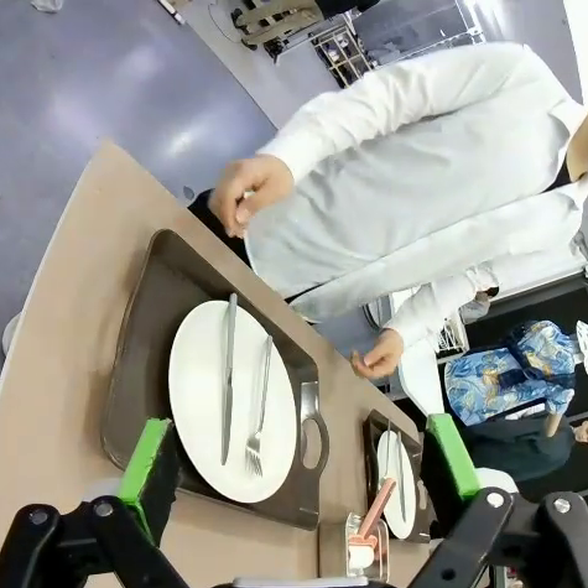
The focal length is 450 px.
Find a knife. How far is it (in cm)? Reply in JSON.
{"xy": [233, 300], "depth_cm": 58.5}
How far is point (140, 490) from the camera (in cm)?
10.3
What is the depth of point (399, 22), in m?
3.741
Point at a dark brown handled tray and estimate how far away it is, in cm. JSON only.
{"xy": [177, 279], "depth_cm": 54.2}
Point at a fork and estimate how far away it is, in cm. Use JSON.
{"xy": [254, 442], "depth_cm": 56.1}
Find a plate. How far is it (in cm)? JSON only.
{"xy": [199, 343], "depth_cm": 51.8}
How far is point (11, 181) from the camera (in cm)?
118.2
